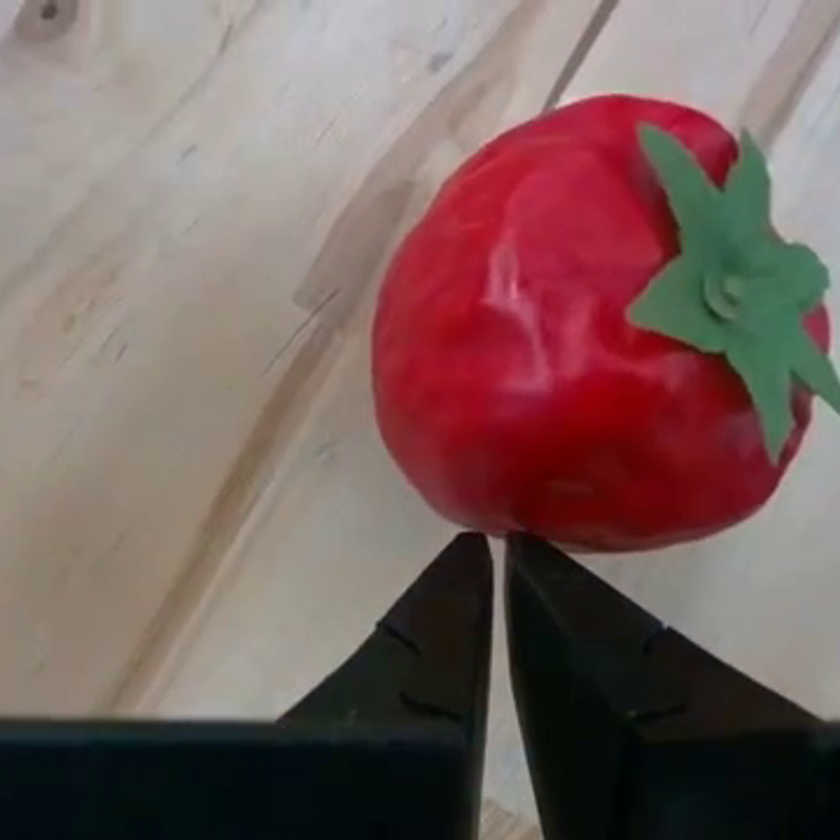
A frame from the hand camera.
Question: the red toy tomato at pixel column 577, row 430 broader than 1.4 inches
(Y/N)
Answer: Y

